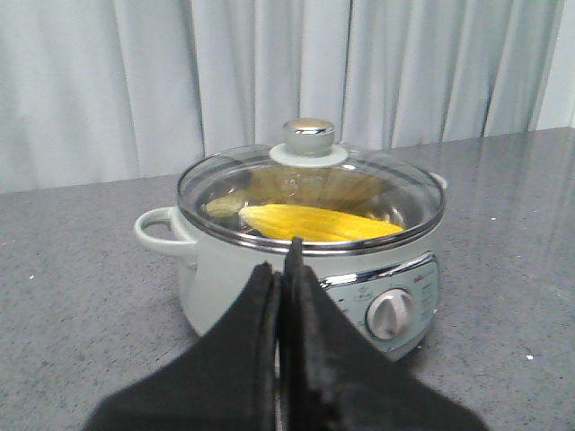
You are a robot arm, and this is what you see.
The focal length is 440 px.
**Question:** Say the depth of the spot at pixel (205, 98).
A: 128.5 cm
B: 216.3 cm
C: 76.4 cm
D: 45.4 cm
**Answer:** C

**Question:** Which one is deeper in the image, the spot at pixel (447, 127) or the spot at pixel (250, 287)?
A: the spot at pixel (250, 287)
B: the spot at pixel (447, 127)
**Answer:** B

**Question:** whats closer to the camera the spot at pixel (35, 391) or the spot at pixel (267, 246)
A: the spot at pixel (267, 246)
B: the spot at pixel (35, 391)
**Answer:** A

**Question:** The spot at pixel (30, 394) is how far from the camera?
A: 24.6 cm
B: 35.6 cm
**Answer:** B

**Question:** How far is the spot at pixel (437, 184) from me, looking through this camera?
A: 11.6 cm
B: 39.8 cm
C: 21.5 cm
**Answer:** B

